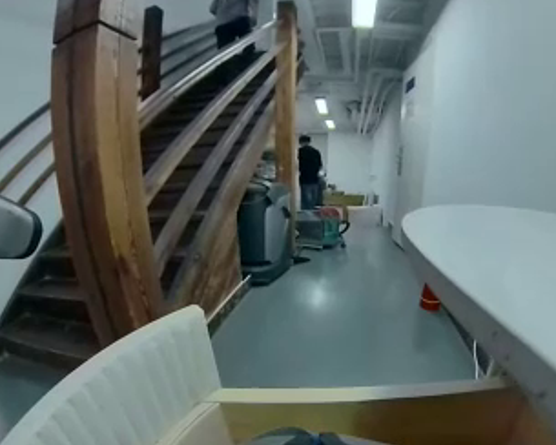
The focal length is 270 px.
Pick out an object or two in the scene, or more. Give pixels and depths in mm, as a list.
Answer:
- wooden staircase [137, 141]: 723 mm

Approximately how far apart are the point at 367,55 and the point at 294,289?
3284 mm

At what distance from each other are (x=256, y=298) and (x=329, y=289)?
54.8 cm

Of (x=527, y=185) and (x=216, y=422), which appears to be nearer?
(x=216, y=422)

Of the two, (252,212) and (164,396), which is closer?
(164,396)

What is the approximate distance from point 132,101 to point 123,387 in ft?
2.442

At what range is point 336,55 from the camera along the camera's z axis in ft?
12.106

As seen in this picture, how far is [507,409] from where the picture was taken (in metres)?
0.150

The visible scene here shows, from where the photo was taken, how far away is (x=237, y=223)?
6.509 ft

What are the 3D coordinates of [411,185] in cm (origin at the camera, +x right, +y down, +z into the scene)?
(137.7, -44.5, 277.1)

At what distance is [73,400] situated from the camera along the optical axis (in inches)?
4.17

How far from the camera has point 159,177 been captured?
2.976 feet

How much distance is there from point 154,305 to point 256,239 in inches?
50.08

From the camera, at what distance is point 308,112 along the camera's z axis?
451.2 centimetres

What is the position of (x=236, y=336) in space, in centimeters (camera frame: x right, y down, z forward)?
(-24.0, 60.2, 140.5)

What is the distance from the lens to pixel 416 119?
8.757 ft

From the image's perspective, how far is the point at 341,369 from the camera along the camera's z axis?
108.5 cm

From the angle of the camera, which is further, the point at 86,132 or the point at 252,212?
the point at 252,212
